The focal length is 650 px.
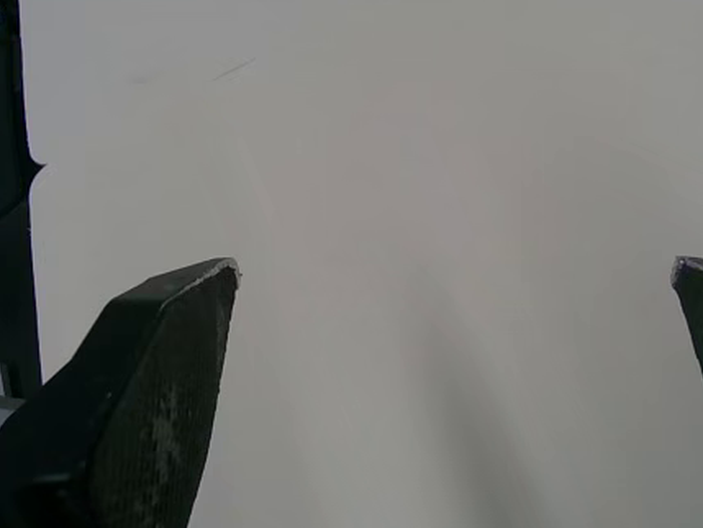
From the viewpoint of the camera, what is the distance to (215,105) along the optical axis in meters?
0.285

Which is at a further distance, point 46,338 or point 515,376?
point 46,338

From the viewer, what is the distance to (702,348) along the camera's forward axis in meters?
0.090

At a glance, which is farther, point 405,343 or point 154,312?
point 405,343

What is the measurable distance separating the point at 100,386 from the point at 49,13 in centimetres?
35.2

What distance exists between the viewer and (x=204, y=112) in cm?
28.6

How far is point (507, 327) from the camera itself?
20.1 centimetres

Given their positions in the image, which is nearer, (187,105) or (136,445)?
(136,445)

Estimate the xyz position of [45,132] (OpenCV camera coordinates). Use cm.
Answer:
(-14.9, -6.5, 32.0)

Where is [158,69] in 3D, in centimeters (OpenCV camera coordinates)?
(-9.1, -9.2, 30.6)

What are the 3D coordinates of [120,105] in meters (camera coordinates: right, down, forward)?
(-0.109, -0.075, 0.307)

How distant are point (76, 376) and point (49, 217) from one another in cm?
25.9

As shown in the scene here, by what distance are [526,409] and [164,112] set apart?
20.5cm

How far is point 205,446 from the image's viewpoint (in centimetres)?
8.9

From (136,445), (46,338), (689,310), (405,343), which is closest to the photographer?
(136,445)

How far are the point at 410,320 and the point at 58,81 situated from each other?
23.2 cm

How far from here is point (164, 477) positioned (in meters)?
0.073

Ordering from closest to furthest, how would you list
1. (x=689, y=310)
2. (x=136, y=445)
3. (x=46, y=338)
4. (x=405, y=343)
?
(x=136, y=445)
(x=689, y=310)
(x=405, y=343)
(x=46, y=338)

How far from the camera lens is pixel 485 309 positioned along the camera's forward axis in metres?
0.206

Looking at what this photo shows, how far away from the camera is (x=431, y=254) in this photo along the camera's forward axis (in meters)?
0.219

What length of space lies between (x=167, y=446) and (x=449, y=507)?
0.450ft

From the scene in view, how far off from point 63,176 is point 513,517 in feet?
0.799

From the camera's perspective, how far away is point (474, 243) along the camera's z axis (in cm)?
21.5
